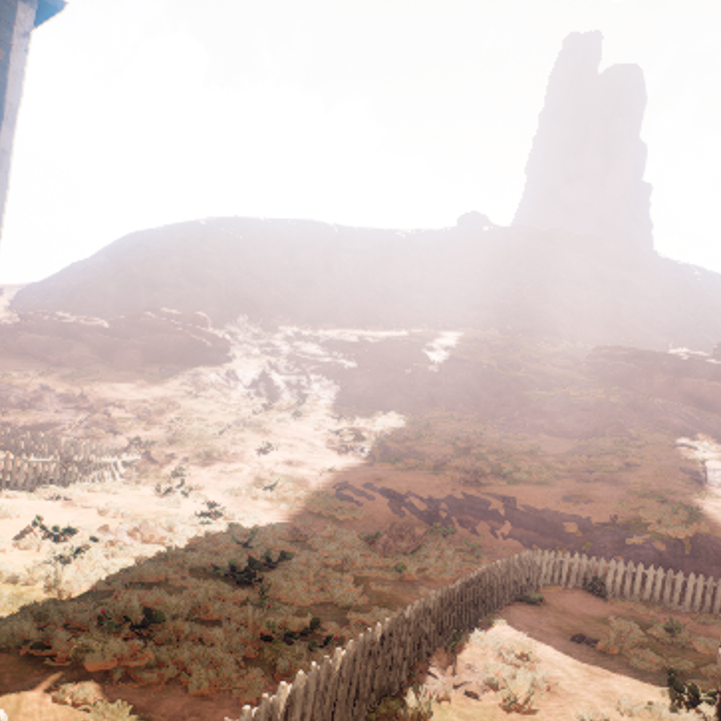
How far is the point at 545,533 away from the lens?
2064 centimetres

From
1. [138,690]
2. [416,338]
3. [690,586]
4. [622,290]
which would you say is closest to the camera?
[138,690]

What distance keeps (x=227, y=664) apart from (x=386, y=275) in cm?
6307

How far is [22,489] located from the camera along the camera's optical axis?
18.1 m

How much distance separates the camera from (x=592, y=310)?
212 ft

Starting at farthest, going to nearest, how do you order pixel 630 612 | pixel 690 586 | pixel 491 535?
pixel 491 535 > pixel 690 586 > pixel 630 612

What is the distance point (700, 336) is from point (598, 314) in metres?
10.2

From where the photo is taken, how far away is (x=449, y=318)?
63.8 m

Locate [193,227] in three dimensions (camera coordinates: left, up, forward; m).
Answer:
(16.63, 13.01, 70.02)

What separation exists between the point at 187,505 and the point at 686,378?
34493 mm

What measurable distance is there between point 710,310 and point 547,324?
20.0 meters

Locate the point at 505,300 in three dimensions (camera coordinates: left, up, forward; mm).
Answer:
(-15256, 5846, 66312)

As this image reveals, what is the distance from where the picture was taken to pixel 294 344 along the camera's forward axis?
53.4m

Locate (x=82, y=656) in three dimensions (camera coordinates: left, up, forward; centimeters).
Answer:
(285, -307, 643)

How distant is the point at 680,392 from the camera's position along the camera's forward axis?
40.4 m

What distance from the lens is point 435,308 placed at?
66308 mm

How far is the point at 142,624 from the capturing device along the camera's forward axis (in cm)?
755

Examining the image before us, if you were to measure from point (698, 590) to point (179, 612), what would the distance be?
12356 millimetres

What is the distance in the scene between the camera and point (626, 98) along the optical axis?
8365cm

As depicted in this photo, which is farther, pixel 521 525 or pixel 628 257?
pixel 628 257

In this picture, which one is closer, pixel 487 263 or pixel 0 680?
pixel 0 680

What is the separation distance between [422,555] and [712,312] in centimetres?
6240

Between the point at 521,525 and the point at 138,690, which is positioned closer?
the point at 138,690
